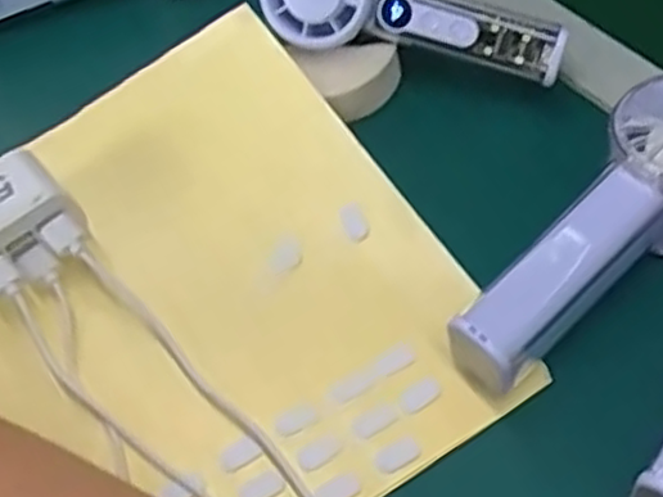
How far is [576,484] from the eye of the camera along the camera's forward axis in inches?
12.21

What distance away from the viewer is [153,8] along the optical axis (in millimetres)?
533

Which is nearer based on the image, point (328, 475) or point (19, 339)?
point (328, 475)

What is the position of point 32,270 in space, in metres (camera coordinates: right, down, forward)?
(-0.130, 0.010, 0.387)

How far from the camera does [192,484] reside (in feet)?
1.07

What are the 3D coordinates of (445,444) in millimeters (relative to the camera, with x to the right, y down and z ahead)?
(44, 76, 328)

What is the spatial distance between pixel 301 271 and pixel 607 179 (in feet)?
0.45

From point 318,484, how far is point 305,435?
0.02m

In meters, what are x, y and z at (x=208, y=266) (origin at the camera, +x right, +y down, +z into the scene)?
(-0.058, 0.009, 0.415)

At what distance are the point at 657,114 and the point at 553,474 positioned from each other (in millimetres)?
153

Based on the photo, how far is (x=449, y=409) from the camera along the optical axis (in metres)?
0.34

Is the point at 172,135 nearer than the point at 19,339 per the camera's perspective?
No

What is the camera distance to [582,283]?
1.064 feet

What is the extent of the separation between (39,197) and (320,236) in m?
0.12

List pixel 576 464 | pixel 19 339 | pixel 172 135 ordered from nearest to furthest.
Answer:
1. pixel 576 464
2. pixel 19 339
3. pixel 172 135

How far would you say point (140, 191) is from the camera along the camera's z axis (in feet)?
1.40

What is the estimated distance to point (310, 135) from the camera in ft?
1.36

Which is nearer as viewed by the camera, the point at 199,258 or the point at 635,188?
the point at 635,188

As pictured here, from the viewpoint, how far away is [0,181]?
386 mm

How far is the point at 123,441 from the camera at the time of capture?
1.127 ft

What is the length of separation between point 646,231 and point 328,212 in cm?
14.3

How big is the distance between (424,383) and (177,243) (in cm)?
14.5

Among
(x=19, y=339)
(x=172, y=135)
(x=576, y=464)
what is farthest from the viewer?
(x=172, y=135)
